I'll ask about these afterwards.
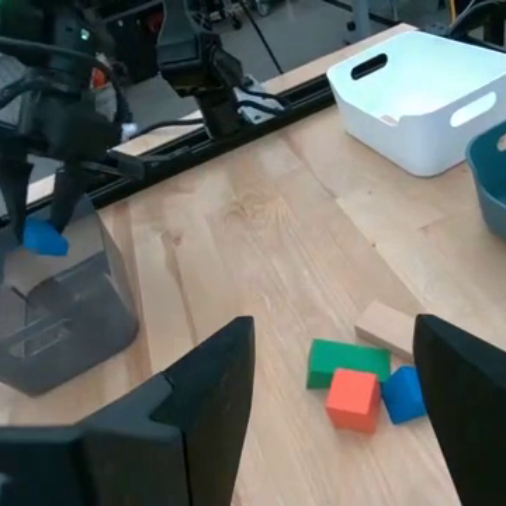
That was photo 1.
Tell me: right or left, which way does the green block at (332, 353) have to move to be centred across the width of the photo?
left
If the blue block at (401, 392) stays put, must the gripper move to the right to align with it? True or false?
true
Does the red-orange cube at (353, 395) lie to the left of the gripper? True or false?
false
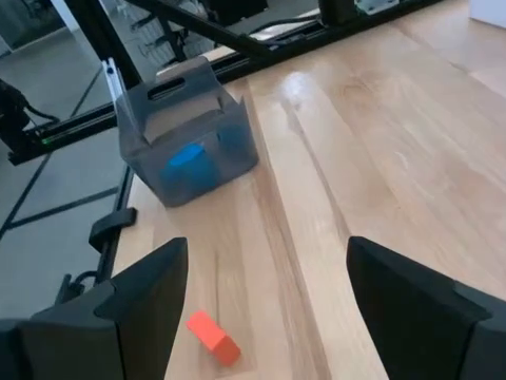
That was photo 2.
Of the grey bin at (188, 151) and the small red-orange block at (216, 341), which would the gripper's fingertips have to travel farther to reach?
grey bin
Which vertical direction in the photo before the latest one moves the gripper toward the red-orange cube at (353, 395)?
down
